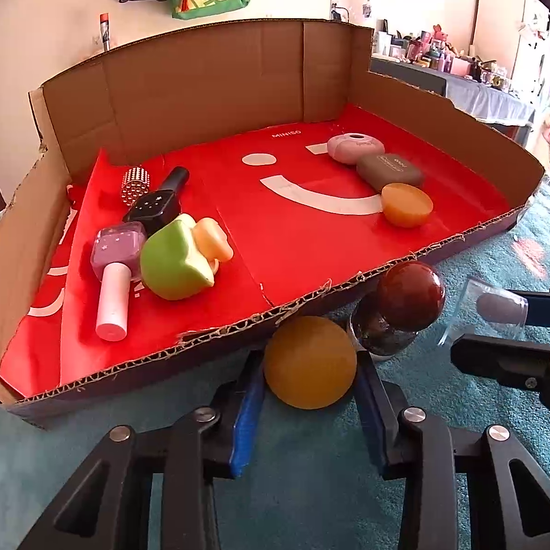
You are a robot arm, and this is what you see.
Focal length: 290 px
Question: closest to cam between the yellow disc at pixel (310, 355) and the studded gold cylinder at pixel (134, 187)?
Answer: yellow disc

Question: How much jaw opening does the yellow disc at pixel (310, 355) require in m? Round it. Just the number.
Answer: 0.04

Question: What depth would a depth sensor at the camera report for the cardboard box at pixel (295, 71) in m? Round it. Just the number.
Answer: 0.26

